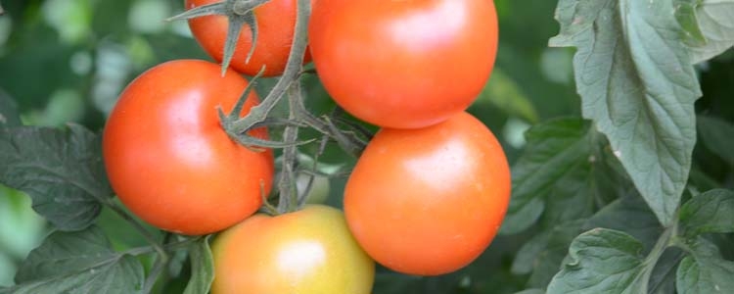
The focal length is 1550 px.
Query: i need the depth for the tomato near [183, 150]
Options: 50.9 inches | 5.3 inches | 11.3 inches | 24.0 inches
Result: 24.0 inches
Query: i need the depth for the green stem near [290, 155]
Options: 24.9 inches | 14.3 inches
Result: 24.9 inches
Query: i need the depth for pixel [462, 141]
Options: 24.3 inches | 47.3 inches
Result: 24.3 inches
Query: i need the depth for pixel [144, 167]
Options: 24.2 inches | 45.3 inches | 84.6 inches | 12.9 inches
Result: 24.2 inches
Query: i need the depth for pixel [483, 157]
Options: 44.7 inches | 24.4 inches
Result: 24.4 inches
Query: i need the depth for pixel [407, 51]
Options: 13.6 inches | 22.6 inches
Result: 22.6 inches
